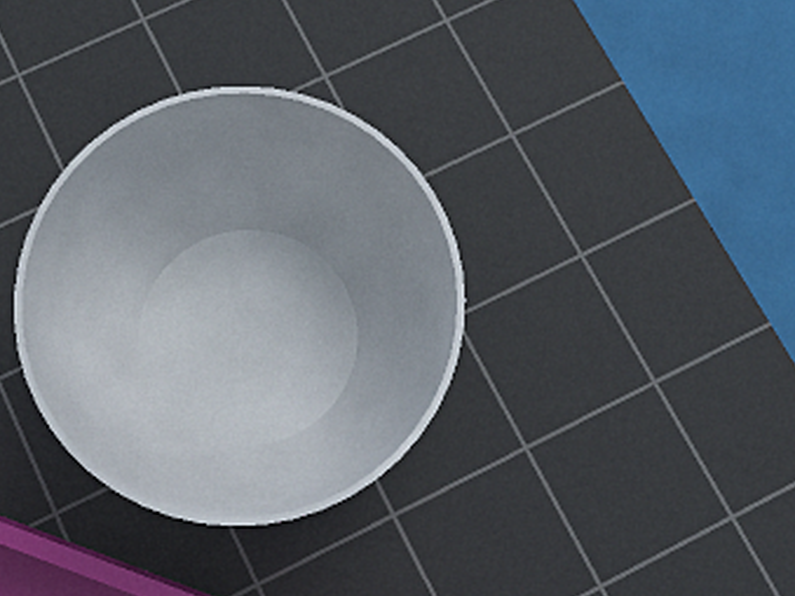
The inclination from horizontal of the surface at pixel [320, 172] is 63°.
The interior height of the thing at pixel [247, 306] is 57 millimetres.
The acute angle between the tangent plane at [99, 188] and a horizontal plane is 76°.
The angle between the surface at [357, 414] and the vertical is 40°.
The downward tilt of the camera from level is 76°.
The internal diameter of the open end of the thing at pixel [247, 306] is 123 millimetres.
